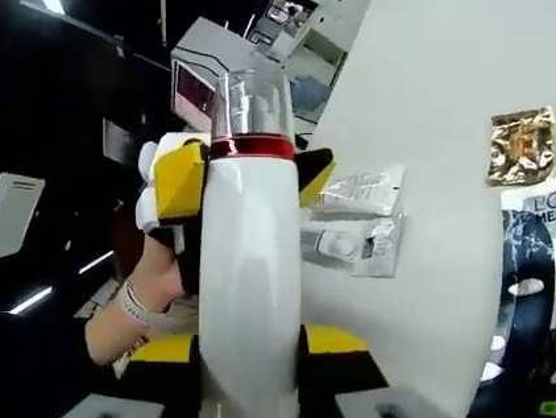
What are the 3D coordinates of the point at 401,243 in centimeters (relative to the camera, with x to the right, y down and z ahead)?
(11.1, 3.0, 23.2)

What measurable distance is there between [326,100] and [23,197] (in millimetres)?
3709

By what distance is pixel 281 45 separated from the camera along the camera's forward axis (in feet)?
10.67

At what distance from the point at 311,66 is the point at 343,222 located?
3579 millimetres

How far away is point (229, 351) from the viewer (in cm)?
8.2

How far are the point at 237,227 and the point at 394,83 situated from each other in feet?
1.30

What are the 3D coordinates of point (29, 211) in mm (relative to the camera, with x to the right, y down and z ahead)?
(-2670, 35, 2120)

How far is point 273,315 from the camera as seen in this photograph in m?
0.09

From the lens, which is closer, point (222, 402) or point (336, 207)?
point (222, 402)

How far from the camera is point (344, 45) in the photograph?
257.1 centimetres

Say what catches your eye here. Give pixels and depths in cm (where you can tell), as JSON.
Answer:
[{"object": "white pump bottle", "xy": [248, 289], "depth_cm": 8.7}, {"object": "gold foil packet", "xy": [522, 144]}, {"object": "white table", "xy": [448, 63], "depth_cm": 26.0}]

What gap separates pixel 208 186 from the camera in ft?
0.32

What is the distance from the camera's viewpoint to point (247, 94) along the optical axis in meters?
0.10

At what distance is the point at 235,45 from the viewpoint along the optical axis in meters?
4.15

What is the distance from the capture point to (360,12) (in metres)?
2.05

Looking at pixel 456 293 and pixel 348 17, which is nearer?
pixel 456 293

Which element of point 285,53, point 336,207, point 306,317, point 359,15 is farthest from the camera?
point 285,53

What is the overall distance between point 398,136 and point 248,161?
278 mm
